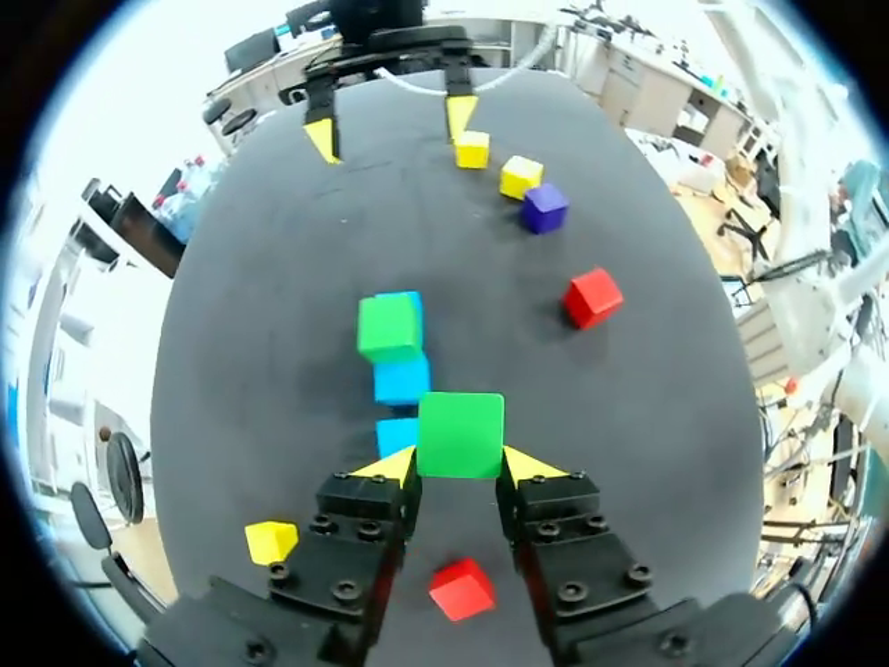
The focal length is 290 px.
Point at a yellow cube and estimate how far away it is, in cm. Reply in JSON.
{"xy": [522, 174], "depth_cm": 23.4}
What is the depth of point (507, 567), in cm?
15.4
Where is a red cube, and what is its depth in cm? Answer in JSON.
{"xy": [593, 298], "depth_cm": 18.9}
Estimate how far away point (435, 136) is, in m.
0.31
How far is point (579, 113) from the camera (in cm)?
34.5
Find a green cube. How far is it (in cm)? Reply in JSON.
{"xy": [461, 424], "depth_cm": 9.8}
